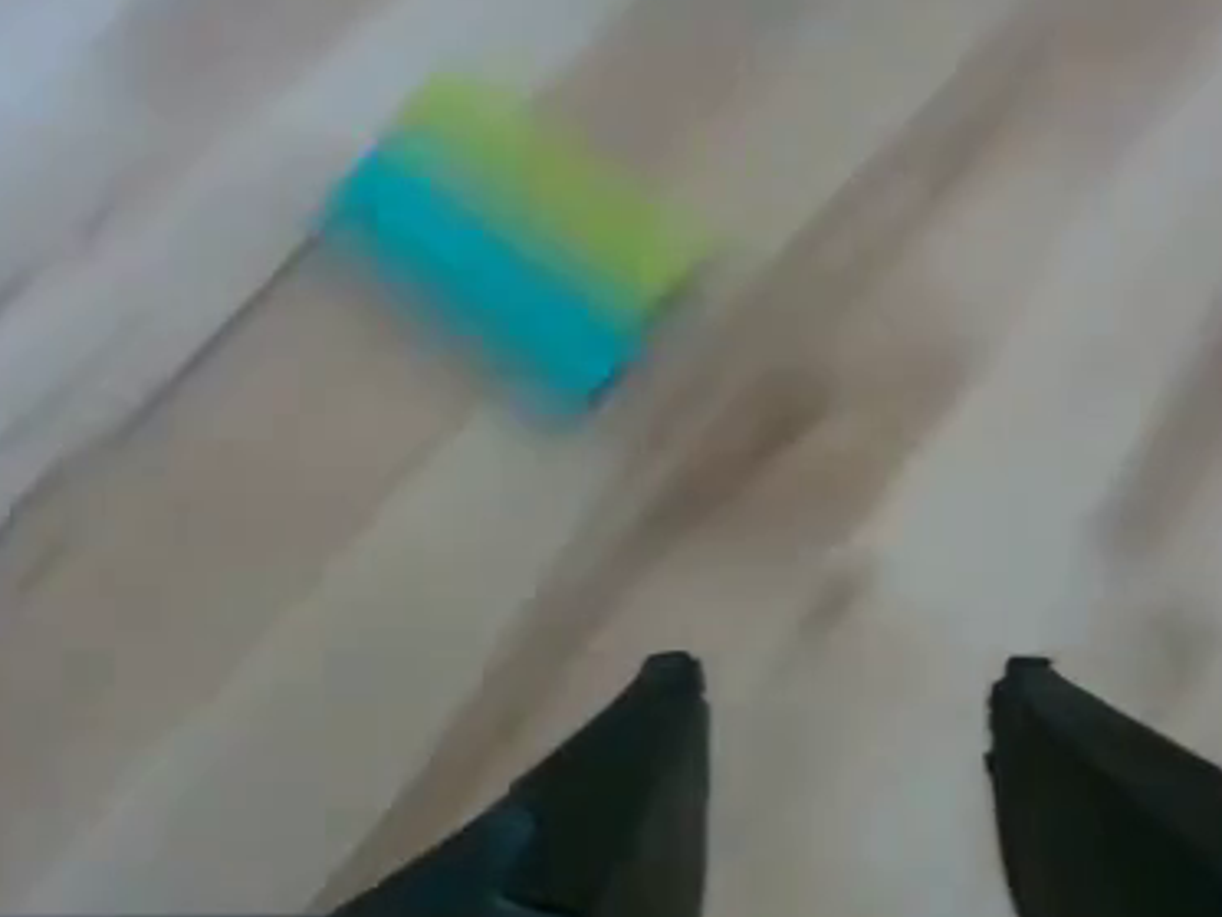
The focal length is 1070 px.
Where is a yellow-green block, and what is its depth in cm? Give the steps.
Location: (537, 179)
Edge pixels: (419, 92), (681, 285)
Span in pixels = sqrt((681 - 419)^2 + (285 - 92)^2) = 325 px
Physical span ≈ 7.7 cm
Distance from the camera = focal length * physical span / span in pixels = 1070 * 7.7 / 325 = 25.4 cm
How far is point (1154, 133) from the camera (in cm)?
30.3
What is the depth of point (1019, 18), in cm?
30.4
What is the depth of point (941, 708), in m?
0.248
